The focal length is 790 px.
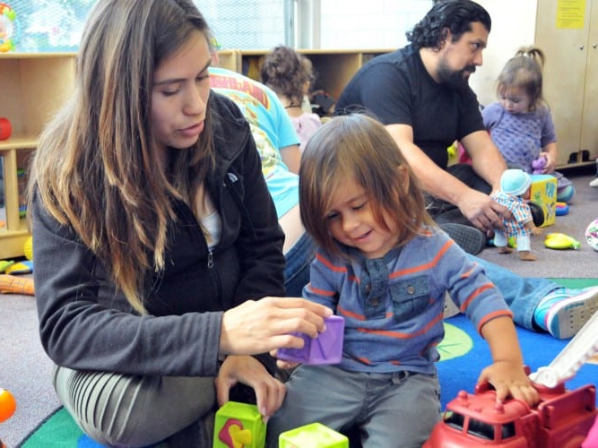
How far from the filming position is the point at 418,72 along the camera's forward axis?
7.87 ft

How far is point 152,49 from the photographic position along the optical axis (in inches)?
41.8

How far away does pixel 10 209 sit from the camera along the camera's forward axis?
2703 millimetres

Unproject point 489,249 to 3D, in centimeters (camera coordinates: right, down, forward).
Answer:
(65, 9, 274)

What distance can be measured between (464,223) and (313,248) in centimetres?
112

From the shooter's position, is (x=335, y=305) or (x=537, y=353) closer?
(x=335, y=305)

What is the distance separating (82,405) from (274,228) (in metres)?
0.45

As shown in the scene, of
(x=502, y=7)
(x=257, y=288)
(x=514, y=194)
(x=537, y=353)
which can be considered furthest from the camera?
(x=502, y=7)

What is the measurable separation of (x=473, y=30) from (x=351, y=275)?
1.39 meters

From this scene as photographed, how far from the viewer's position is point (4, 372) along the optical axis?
5.50 feet

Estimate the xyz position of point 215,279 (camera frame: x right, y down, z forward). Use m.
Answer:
(-0.14, 0.09, 1.30)

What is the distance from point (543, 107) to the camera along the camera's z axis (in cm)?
350

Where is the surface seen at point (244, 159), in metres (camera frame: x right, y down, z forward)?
(-0.09, -0.11, 1.35)

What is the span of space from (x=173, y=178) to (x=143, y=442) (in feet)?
1.32

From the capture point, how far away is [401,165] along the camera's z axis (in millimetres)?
1250

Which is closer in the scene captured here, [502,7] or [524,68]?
[524,68]

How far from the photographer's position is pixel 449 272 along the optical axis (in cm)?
122

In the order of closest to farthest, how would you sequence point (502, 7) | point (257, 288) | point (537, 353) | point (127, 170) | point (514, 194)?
point (127, 170)
point (257, 288)
point (537, 353)
point (514, 194)
point (502, 7)

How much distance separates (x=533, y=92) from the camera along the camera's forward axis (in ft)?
11.1

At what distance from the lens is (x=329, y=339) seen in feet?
3.76

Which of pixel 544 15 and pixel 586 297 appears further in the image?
pixel 544 15

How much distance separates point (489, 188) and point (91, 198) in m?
1.98

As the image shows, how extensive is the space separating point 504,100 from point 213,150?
241 cm
